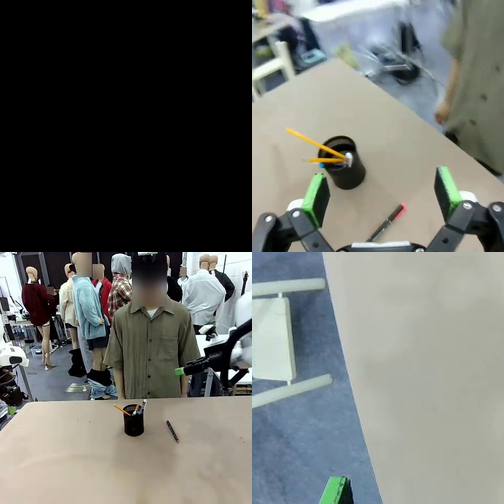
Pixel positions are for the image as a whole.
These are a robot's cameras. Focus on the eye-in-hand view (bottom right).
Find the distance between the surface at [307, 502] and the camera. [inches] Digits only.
66.1
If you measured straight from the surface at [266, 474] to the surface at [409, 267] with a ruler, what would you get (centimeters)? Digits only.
163.7
